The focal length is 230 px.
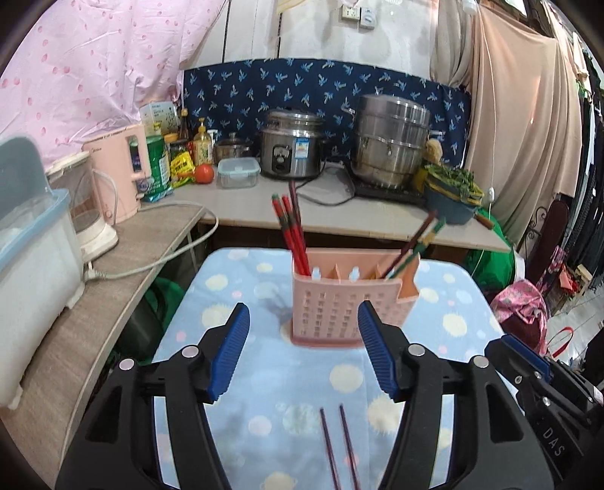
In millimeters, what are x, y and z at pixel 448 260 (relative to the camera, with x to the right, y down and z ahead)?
(581, 63, 796)

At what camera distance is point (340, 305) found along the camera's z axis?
0.291 m

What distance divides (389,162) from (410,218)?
0.658 ft

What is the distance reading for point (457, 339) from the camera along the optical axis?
34.6 cm

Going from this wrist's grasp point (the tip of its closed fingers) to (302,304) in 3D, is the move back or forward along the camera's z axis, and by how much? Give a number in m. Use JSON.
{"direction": "forward", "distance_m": 0.165}

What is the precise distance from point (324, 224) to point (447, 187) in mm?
438

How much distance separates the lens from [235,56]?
0.856 metres

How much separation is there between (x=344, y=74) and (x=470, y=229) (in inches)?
33.14

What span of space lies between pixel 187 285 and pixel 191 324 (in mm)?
382

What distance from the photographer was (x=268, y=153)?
2.625 feet

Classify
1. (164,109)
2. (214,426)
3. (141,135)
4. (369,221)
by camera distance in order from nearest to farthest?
(214,426)
(141,135)
(369,221)
(164,109)

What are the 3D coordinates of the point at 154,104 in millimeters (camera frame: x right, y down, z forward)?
(-646, -616, 723)

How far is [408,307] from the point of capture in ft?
1.016

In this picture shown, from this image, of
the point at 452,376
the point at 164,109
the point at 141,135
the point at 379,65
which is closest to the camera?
the point at 452,376

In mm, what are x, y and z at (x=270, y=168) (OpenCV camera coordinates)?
(-121, -283, 824)

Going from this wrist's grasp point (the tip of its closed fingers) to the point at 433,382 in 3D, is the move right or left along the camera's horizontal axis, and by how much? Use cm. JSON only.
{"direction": "right", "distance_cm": 4.2}

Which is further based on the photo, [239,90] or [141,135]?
[239,90]

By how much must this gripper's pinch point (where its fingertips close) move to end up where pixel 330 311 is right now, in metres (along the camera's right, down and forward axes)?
(0.038, 0.054, 0.168)

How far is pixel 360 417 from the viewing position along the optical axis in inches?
9.65

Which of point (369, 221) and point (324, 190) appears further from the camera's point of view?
point (324, 190)

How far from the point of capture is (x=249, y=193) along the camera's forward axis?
73.9 cm

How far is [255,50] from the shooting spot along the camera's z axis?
0.845m

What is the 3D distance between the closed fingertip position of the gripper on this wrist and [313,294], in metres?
0.156

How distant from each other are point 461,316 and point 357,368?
0.890 feet

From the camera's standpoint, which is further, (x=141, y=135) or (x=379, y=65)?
(x=379, y=65)

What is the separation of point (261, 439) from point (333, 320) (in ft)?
0.644

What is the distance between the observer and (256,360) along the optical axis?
318mm
